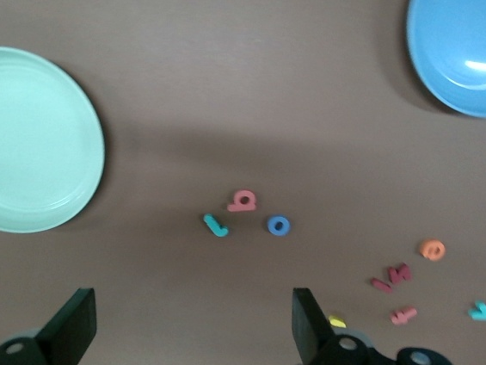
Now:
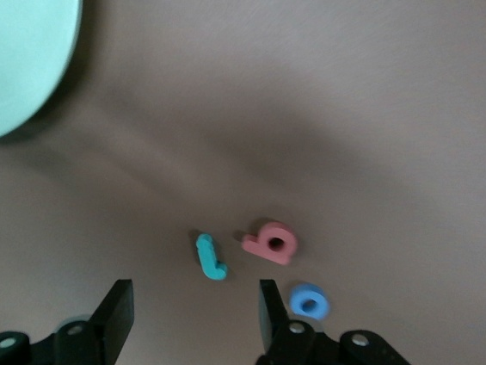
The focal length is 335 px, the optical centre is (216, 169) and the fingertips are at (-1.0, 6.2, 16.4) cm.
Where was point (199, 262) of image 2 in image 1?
[210, 230]
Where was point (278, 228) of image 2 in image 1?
[241, 191]
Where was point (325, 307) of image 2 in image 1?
[287, 223]
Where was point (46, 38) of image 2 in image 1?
[86, 143]
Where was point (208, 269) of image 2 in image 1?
[217, 231]
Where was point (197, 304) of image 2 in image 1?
[220, 256]
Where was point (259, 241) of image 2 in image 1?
[235, 203]
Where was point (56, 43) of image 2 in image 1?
[93, 142]
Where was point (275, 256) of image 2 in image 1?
[247, 206]
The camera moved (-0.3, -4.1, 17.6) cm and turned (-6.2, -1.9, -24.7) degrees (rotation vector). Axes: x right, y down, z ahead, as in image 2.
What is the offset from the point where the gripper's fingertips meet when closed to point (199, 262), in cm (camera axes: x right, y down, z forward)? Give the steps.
In image 1: (210, 230)
Lens distortion: small
With the camera's turn undone = (210, 230) rotated by (6.2, 1.9, 24.7) degrees = (204, 189)
Shift in y = 189 - 262 = -73 px
Pixels from centre = 189 - 169 = 20 px
Depth = (focal length · move down - pixels from centre · move ahead) / shift = (335 · (-4.1) - 20 · 17.6) / (-73) = (-1373.5 - 352) / (-73) = -1725.5 / (-73) = 23.6 cm
Right of the camera = (x - centre x) · depth / focal length = (199 - 216) · 23.6 / 335 = -1.2 cm
Down from the camera = (y - centre y) · depth / focal length = (262 - 169) · 23.6 / 335 = 6.6 cm
Offset = (right, down, depth) - fingertips = (-1.2, 6.6, 23.6) - (-1.0, 6.2, 16.4) = (-0.2, 0.4, 7.2) cm
Between the fingers? no
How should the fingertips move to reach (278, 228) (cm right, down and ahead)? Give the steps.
In image 1: (241, 191)
Lens distortion: small
With the camera's turn undone = (241, 191) rotated by (6.2, 1.9, 24.7) degrees = (248, 167)
Shift in y = 167 - 228 = -61 px
Pixels from centre = 167 - 169 = -2 px
Depth = (focal length · move down - pixels from centre · move ahead) / shift = (335 · (-4.1) - (-2) · 17.6) / (-61) = (-1373.5 - (-35.2)) / (-61) = -1338.3 / (-61) = 21.9 cm
Right of the camera = (x - centre x) · depth / focal length = (278 - 216) · 21.9 / 335 = 4.1 cm
Down from the camera = (y - centre y) · depth / focal length = (228 - 169) · 21.9 / 335 = 3.9 cm
Offset = (right, down, depth) - fingertips = (4.1, 3.9, 21.9) - (-1.0, 6.2, 16.4) = (5.1, -2.3, 5.5) cm
Between the fingers? no
